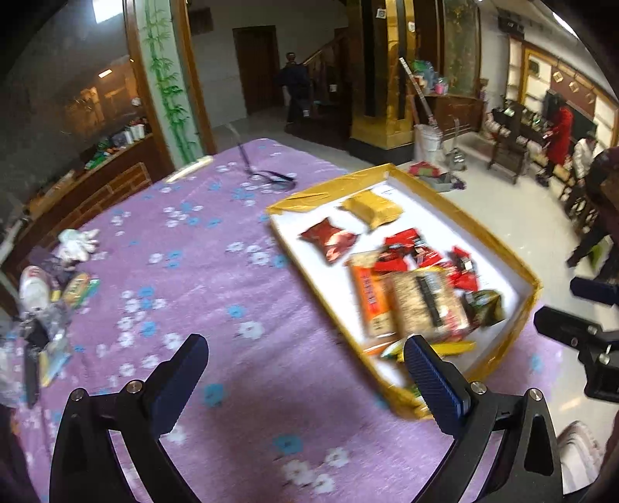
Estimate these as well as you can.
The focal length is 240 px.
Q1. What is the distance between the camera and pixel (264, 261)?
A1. 0.312 metres

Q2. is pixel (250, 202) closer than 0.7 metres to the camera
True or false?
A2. true

